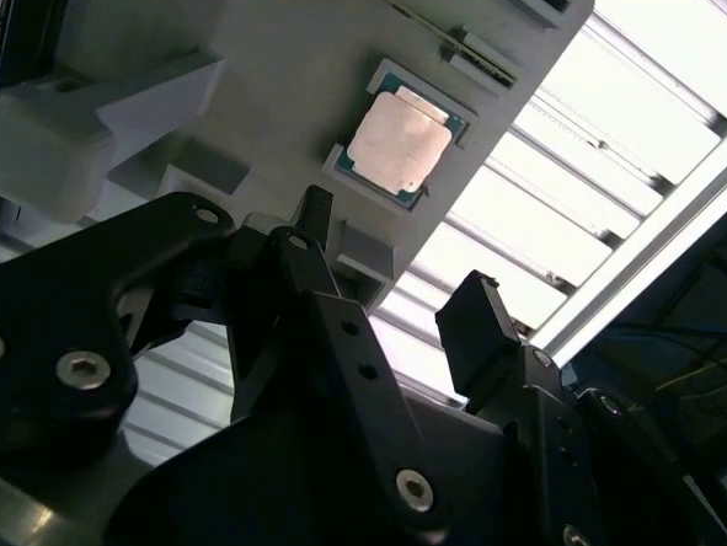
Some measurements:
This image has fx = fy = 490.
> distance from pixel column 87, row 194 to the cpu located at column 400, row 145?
~0.151 metres.
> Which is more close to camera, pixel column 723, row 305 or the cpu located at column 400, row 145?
The cpu located at column 400, row 145.
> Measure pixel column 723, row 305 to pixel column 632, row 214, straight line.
~1.228 metres.
